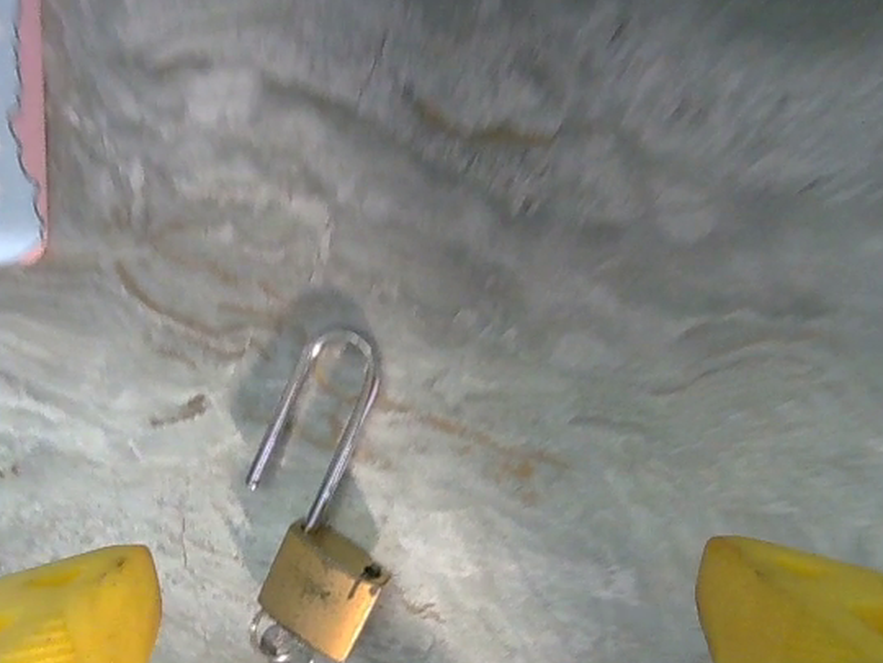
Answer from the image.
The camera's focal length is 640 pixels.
### Gripper-to-brass padlock alignment offset, please. Use millimeters. Digits only. Count right and up as positive.
[-28, -59]

### Please estimate how far the brass padlock lies ahead of the gripper tips along its pointing axis. Use millimeters. Digits only.
51

